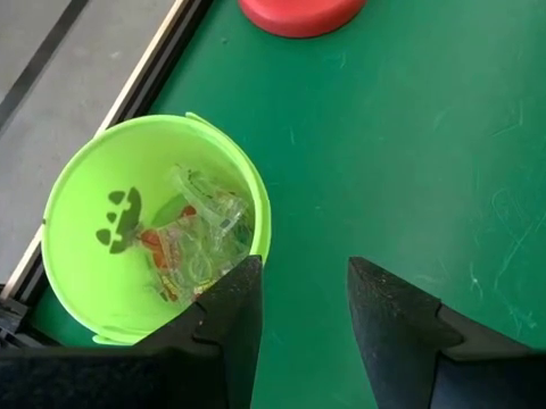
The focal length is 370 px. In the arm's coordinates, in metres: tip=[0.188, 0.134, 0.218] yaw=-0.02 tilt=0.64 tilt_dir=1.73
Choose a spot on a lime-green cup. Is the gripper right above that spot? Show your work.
Lime-green cup: at (114, 189)
Where the gripper would land: (319, 299)
Offset right in the picture ~ -0.159 m
Offset up in the picture ~ 0.083 m
Picture right, in the arm's axes = (cos(yaw), sin(yaw)) = (cos(-0.02), sin(-0.02)) = (1.000, -0.020)
Picture up, in the arm's axes = (-sin(yaw), cos(yaw)) = (0.020, 1.000)
Move = offset right * picture right + offset up * picture up = -0.159 * (1.000, -0.020) + 0.083 * (0.020, 1.000) = (-0.157, 0.086) m
New position = tip + move = (0.188, 0.134) + (-0.157, 0.086) = (0.031, 0.220) m
Length of the move = sqrt((-0.157)**2 + 0.086**2) = 0.179 m
Lined up (within 0.02 m)? 0.179 >= 0.02, so no
